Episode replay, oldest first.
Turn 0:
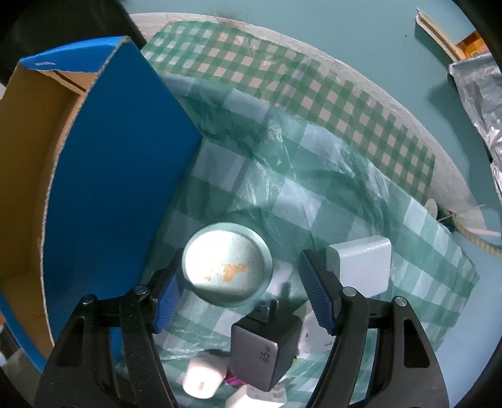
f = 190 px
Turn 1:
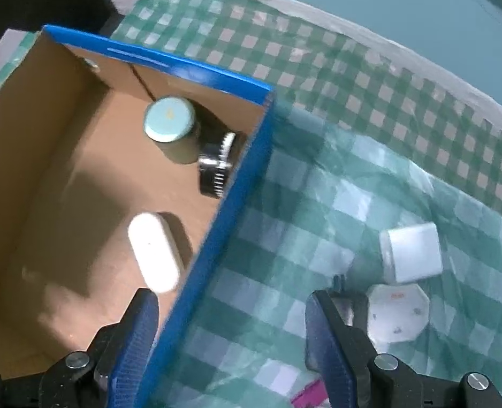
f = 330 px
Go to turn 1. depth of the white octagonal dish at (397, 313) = 10.2 inches.
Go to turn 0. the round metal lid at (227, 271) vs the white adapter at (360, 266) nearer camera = The round metal lid.
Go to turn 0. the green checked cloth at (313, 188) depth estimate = 5.6 inches.
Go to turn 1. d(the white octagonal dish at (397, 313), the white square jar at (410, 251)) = 2.2 inches.
